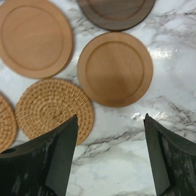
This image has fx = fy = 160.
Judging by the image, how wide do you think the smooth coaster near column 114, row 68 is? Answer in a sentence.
A grasp on the smooth coaster near column 114, row 68 requires a jaw opening of about 9.0 cm.
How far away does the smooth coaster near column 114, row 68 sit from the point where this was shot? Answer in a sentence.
The range from the camera to the smooth coaster near column 114, row 68 is 19.1 cm.
